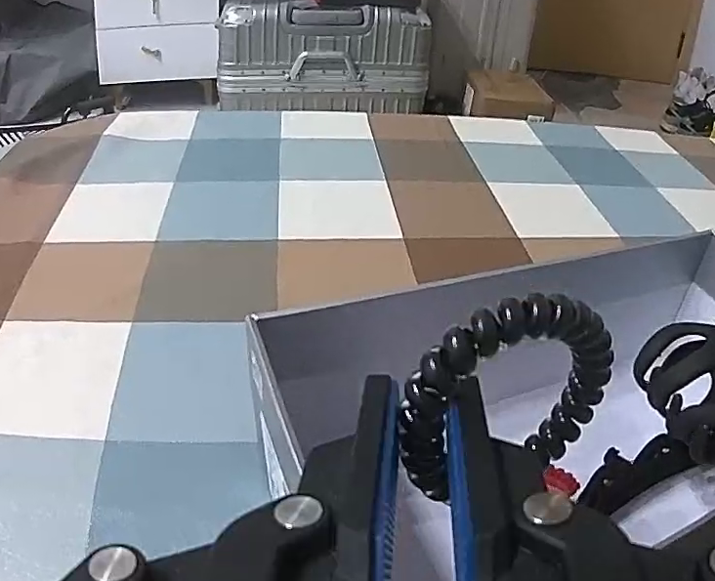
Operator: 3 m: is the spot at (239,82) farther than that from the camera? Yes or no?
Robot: no
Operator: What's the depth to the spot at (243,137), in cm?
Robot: 40.1 cm
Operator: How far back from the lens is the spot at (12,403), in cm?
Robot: 20.3 cm
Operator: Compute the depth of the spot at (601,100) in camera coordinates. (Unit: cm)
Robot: 183.7 cm
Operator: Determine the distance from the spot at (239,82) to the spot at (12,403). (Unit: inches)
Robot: 45.4 in
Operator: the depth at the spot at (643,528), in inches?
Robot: 6.4 in
